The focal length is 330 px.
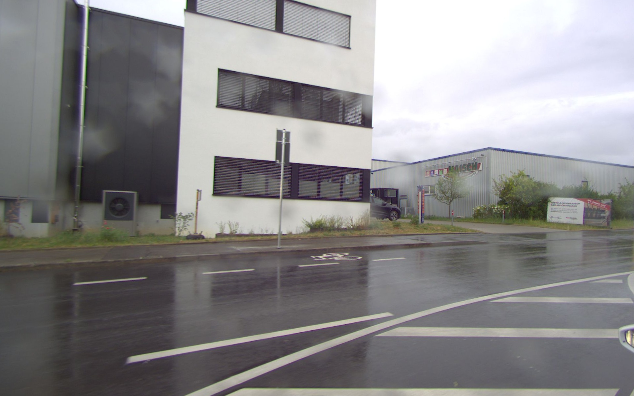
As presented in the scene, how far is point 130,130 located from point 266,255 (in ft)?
29.6

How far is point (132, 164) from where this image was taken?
1340cm

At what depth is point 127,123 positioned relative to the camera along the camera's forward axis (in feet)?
43.7

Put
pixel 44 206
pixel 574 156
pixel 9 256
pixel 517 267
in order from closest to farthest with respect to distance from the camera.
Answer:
pixel 9 256
pixel 44 206
pixel 517 267
pixel 574 156

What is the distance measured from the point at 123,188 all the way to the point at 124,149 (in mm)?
1532

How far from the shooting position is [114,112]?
13173 millimetres

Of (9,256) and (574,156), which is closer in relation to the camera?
(9,256)

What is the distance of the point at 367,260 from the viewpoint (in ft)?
46.4

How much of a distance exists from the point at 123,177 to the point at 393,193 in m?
28.6

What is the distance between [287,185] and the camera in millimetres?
15472

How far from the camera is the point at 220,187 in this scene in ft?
47.1

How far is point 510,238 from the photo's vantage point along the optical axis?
12.8 metres

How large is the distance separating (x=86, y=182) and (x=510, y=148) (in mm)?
30747

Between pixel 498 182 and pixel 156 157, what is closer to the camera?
pixel 156 157

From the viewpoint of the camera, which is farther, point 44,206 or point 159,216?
point 159,216

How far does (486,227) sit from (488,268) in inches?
488

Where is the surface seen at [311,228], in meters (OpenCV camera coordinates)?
(-0.32, 1.11, 13.24)

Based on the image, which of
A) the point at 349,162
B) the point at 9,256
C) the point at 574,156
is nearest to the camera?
the point at 9,256

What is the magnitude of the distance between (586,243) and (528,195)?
481 centimetres

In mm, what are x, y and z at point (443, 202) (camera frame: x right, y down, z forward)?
(12344, 169, 32306)

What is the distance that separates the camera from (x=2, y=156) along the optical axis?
10.9m

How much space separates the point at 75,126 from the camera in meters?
12.7

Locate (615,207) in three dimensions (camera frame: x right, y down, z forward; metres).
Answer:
(25.41, 0.61, 27.90)
